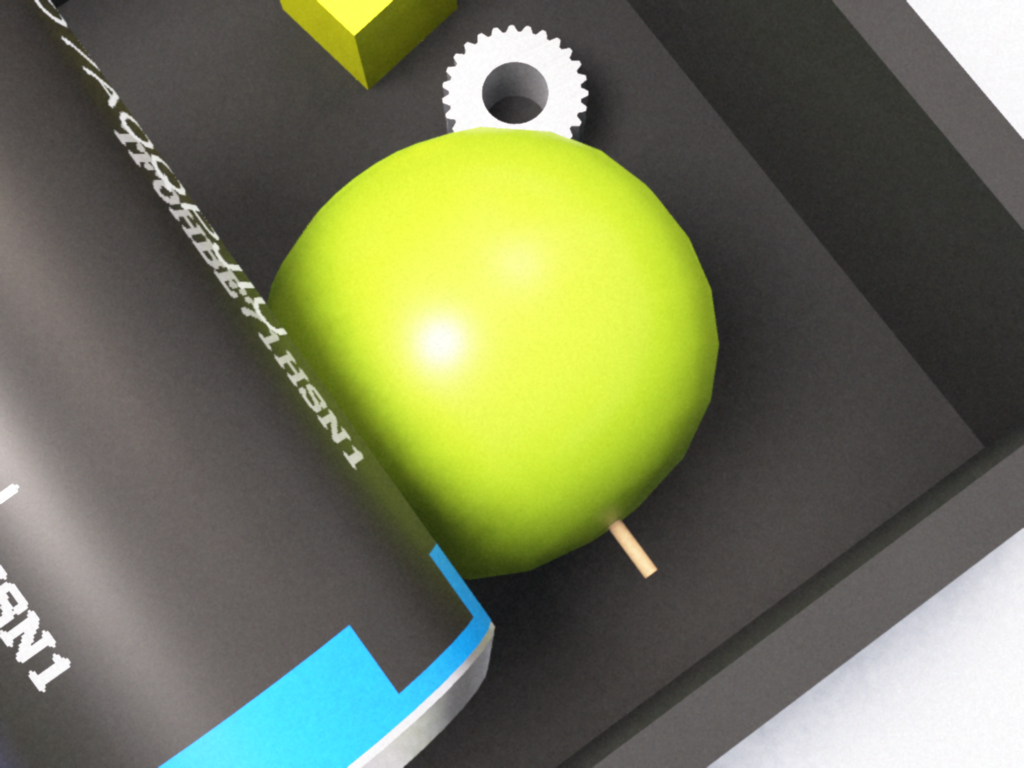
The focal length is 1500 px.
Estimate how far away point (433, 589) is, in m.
0.193
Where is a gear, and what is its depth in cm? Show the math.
Location: (516, 76)
Opposite edges: (447, 77), (585, 86)
Span in pixels = sqrt((585 - 447)^2 + (86 - 77)^2) = 138 px
Actual span: about 2.6 cm
Distance = focal length * actual span / span in pixels = 1500 * 2.6 / 138 = 28.3 cm
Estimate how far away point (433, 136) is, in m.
0.300
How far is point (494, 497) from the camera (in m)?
0.221
